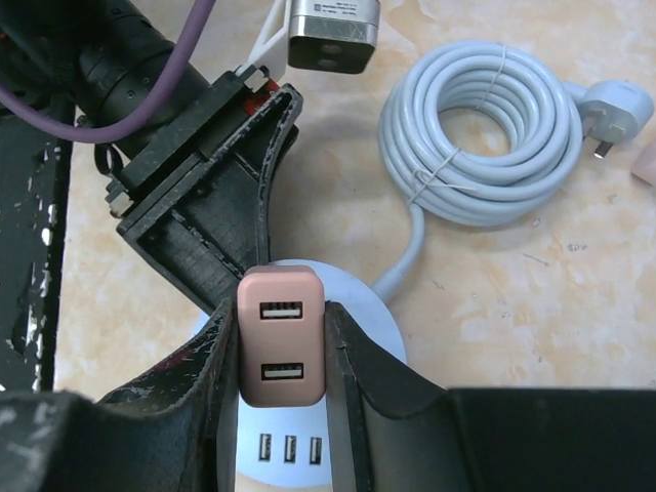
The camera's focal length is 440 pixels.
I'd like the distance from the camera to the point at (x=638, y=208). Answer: The depth is 26 centimetres.
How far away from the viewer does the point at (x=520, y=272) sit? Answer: Estimated at 26 centimetres.
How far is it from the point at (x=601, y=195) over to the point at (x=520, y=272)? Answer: 7 centimetres or so.
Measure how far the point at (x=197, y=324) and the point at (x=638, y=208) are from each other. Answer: roughly 26 centimetres
